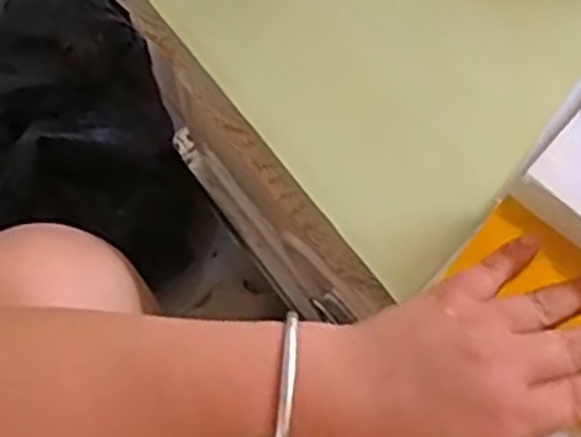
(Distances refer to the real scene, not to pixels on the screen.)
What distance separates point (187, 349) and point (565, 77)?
27.3 cm

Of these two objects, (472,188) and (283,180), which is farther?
(283,180)

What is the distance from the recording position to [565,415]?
13.80 inches

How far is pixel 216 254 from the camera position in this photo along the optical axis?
949 millimetres

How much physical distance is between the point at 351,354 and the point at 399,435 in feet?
0.128

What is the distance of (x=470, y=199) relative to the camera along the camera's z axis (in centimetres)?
43.4

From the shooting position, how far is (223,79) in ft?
1.504

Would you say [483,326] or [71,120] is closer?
[483,326]

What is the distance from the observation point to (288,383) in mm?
345

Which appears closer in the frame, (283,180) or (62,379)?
(62,379)

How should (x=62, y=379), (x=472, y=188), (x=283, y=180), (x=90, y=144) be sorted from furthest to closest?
(x=90, y=144) > (x=283, y=180) > (x=472, y=188) > (x=62, y=379)

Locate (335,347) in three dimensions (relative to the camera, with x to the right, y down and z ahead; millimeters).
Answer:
(20, 56, 355)

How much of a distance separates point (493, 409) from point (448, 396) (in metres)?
0.021

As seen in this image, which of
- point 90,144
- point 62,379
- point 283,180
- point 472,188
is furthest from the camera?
point 90,144

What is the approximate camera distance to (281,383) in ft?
1.133

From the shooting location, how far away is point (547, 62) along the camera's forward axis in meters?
0.466

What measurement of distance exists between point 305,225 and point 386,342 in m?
0.140

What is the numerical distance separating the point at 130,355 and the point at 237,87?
17.6 cm

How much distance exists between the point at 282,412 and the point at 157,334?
0.063 m

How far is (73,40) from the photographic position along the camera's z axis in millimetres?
805

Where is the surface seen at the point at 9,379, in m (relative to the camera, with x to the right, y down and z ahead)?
(-0.111, 0.063, 0.333)

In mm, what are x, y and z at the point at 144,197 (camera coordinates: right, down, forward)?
(-148, -23, 825)

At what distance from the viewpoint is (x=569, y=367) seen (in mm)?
362
